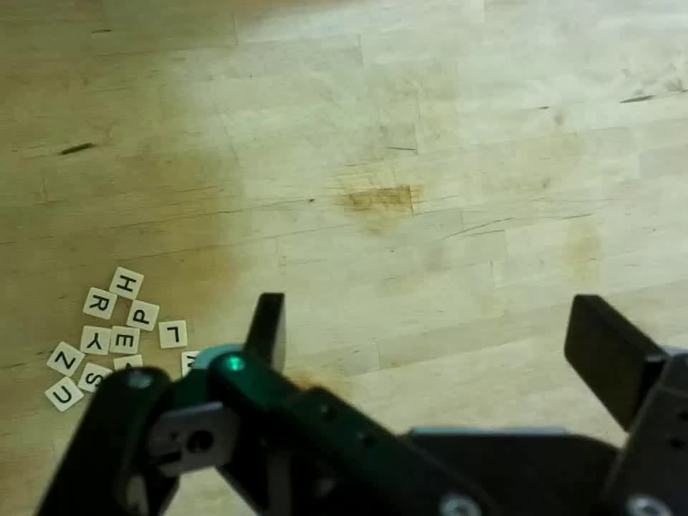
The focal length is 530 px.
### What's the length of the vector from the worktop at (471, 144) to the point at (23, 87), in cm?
~32.5 centimetres.

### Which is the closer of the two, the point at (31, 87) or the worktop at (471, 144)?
The point at (31, 87).

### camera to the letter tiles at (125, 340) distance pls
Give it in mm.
~367 millimetres.

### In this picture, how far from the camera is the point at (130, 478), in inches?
~3.2 inches.

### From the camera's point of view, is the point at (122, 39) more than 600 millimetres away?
Nope.

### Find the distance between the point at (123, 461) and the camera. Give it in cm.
~8.4 centimetres.

